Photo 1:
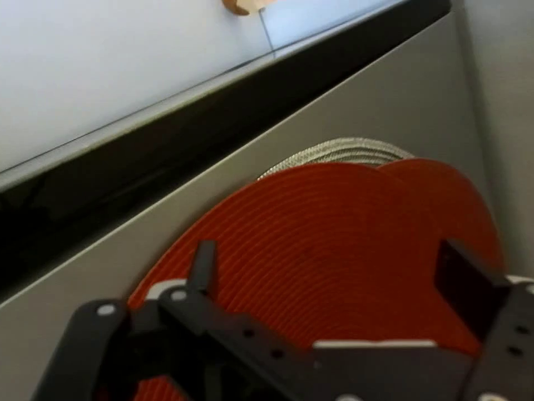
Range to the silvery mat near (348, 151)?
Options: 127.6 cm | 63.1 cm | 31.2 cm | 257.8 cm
31.2 cm
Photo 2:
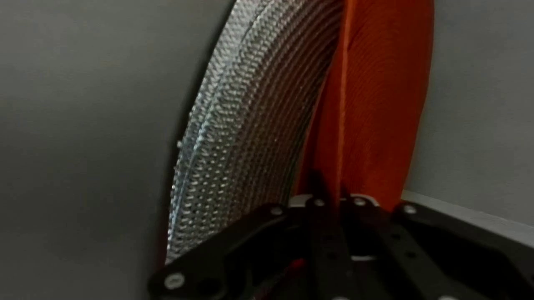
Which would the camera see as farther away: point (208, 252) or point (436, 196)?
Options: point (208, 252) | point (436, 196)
point (436, 196)
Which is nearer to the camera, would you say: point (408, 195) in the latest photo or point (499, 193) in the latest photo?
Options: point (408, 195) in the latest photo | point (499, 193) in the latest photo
point (499, 193) in the latest photo
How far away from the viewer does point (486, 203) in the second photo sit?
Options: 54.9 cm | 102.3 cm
54.9 cm
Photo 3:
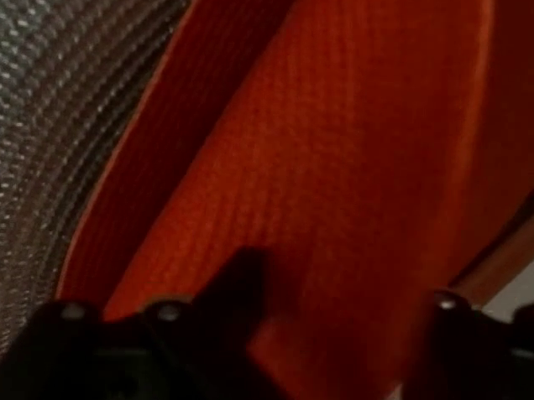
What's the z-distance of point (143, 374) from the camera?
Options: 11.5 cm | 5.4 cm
11.5 cm
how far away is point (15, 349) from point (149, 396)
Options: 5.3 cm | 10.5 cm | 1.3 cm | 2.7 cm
2.7 cm
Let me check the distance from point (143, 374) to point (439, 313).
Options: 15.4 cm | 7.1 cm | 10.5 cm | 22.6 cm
7.1 cm
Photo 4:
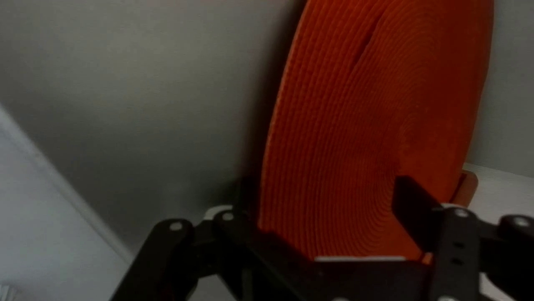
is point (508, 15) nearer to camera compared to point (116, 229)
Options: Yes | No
No
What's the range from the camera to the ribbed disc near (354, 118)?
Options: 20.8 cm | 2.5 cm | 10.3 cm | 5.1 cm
20.8 cm
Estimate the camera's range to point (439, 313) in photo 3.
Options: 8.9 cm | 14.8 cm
14.8 cm
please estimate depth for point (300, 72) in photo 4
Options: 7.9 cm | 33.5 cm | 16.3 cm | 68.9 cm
16.3 cm
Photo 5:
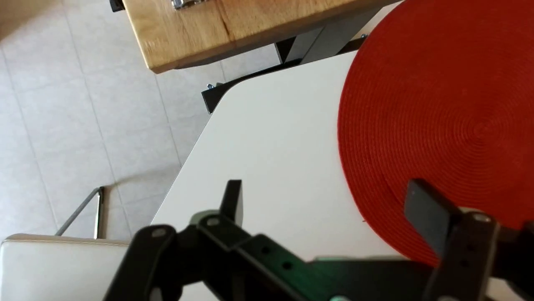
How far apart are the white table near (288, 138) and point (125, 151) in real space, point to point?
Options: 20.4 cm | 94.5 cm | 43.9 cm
94.5 cm
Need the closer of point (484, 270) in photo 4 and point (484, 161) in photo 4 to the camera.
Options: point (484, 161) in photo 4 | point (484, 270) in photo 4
point (484, 270) in photo 4
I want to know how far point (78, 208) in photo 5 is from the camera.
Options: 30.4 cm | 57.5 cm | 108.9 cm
108.9 cm
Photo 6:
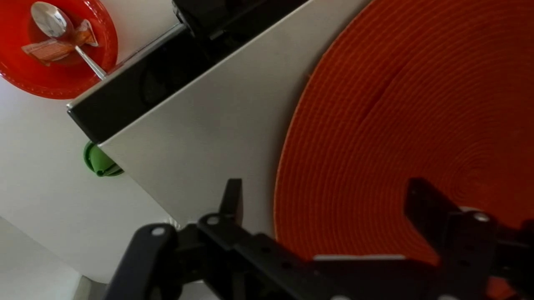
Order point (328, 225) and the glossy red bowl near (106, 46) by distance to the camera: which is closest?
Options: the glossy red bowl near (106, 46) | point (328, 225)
point (328, 225)
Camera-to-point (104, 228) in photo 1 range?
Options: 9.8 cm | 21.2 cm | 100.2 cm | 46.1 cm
21.2 cm
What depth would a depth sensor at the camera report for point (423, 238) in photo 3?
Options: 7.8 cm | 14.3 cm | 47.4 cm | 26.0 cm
14.3 cm
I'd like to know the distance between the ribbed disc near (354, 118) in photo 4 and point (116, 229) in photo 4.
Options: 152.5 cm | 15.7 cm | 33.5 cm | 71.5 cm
15.7 cm
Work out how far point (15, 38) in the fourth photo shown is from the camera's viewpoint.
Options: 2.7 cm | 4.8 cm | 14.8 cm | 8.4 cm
8.4 cm
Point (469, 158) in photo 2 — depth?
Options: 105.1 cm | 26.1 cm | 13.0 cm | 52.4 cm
52.4 cm
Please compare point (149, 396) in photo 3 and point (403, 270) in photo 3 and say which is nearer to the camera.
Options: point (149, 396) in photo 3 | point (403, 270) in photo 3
point (149, 396) in photo 3
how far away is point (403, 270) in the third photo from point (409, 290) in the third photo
0.5 cm
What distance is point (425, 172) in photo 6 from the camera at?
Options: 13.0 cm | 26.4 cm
26.4 cm
